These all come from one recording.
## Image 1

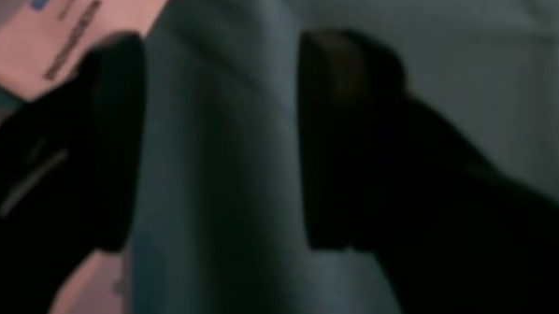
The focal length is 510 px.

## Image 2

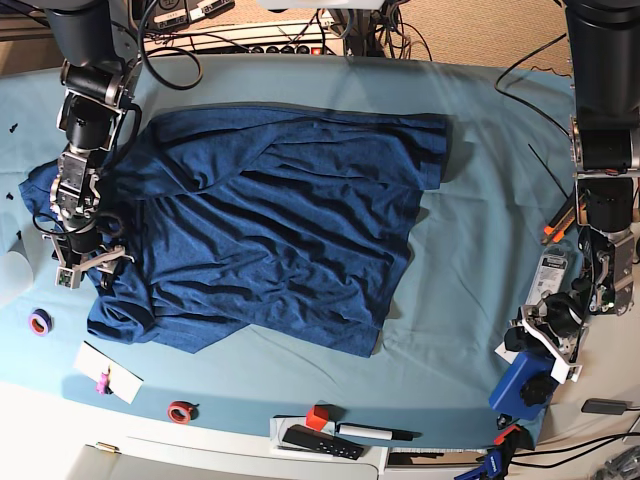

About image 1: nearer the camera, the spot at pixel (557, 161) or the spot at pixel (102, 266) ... the spot at pixel (102, 266)
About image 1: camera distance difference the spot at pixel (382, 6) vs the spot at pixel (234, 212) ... 30 millimeters
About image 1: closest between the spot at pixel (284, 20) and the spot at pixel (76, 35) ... the spot at pixel (76, 35)
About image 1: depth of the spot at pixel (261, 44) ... 177 millimeters
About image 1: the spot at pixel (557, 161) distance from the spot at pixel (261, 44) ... 134 millimeters
